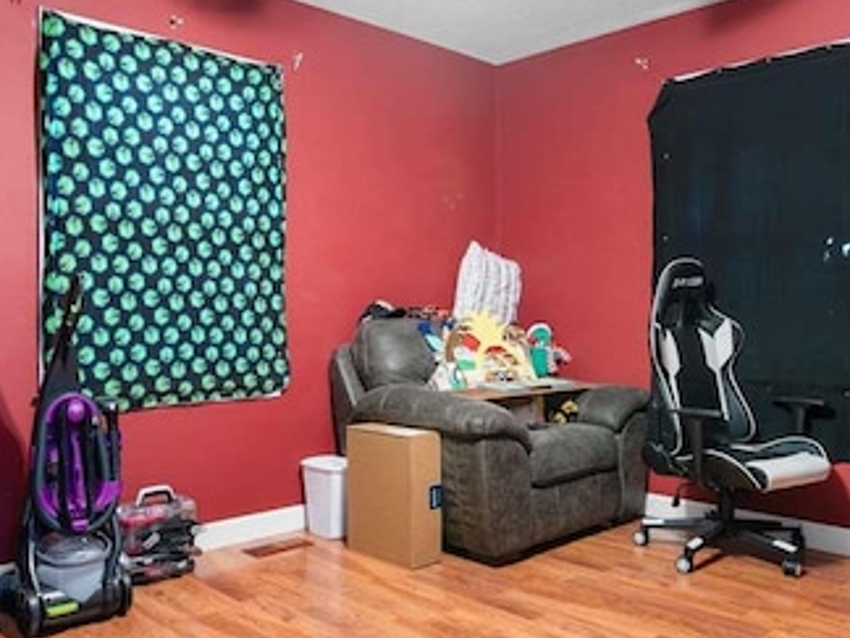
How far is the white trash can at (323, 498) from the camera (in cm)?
376.0
